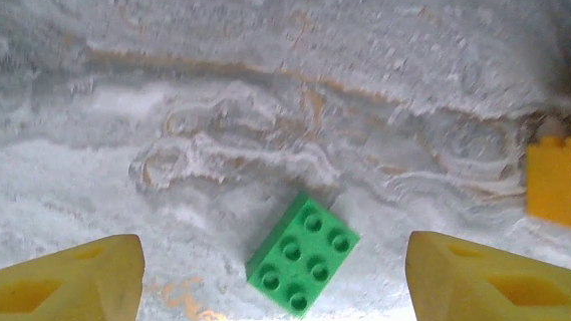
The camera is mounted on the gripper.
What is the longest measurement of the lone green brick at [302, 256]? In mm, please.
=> 48
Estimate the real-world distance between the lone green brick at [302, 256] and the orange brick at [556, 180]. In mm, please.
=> 133
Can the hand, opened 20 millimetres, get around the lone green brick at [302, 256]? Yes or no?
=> no
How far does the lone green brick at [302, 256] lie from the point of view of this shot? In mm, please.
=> 178
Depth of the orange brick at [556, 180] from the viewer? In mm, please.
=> 195
